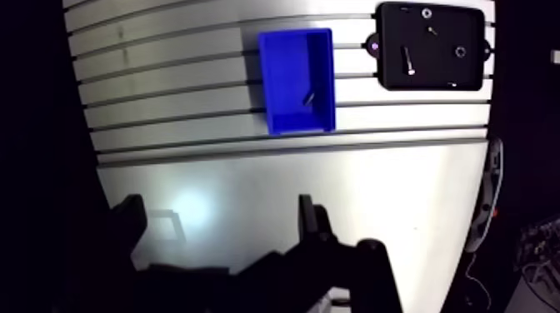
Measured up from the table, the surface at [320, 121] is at 28 mm.
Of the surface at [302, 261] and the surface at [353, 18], the surface at [353, 18] is lower.
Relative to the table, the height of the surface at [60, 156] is 102 mm.
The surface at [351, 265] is 432 mm above the table.
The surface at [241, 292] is 461 mm above the table.
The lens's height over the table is 525 mm.
